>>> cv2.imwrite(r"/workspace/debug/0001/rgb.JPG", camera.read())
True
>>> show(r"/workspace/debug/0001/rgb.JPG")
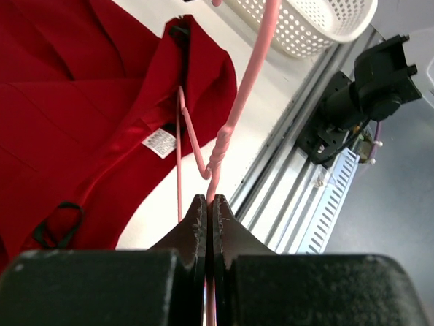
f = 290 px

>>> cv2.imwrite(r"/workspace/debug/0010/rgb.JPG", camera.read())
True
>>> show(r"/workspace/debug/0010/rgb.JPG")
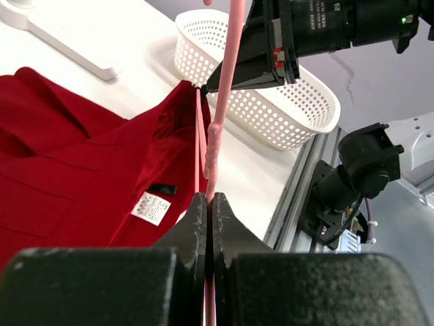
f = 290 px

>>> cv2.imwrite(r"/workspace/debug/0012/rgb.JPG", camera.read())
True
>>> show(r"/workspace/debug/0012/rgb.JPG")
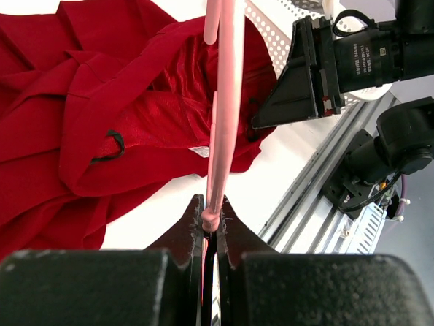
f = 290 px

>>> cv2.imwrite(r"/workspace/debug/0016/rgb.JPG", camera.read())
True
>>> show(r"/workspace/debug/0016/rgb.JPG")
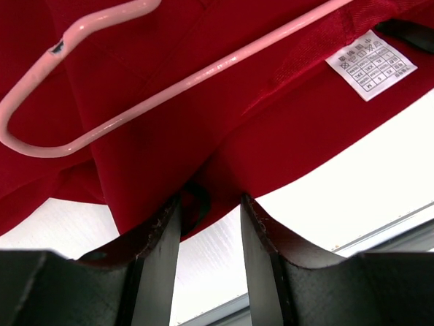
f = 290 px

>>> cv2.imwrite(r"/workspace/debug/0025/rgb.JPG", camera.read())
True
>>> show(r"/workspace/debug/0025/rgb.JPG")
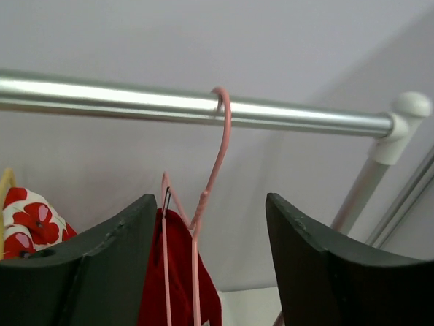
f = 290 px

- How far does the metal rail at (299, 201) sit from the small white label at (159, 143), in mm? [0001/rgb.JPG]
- About 222 millimetres.
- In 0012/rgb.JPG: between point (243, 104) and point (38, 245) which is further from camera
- Point (243, 104).
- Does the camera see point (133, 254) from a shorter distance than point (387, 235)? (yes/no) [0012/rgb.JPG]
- Yes.
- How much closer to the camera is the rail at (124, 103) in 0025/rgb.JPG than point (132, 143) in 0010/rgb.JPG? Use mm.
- 182 millimetres.
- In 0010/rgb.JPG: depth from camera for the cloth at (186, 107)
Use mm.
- About 370 millimetres.
